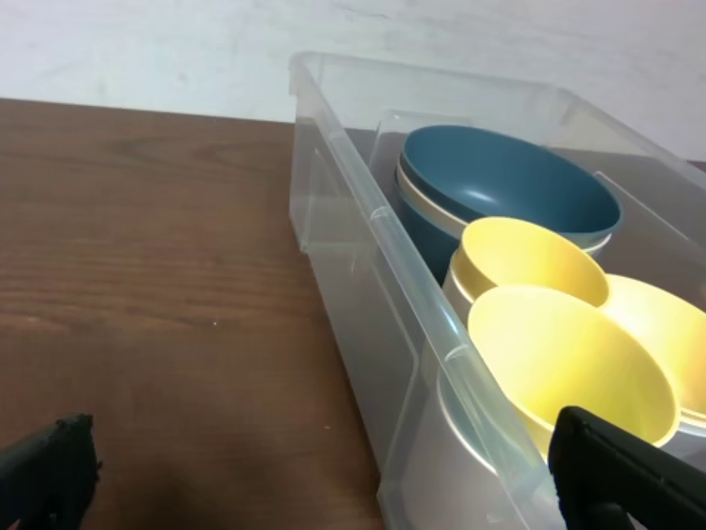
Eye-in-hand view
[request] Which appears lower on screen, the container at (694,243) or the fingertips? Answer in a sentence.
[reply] The fingertips are lower in the frame.
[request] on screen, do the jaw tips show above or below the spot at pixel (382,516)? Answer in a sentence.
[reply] The jaw tips appear above the spot at pixel (382,516) in the photo.
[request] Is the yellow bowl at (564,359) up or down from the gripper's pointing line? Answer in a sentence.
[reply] It's down in the gripper's frame.
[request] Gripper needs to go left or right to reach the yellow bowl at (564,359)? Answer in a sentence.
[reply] The answer is right.
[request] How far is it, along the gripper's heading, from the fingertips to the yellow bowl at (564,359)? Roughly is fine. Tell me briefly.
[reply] 88 mm or so.
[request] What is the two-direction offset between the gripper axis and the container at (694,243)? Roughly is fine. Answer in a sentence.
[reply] It's 258 mm to the right and 55 mm down in the gripper's frame.
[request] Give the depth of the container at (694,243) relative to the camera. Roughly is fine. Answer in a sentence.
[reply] The container at (694,243) sits about 319 mm away.
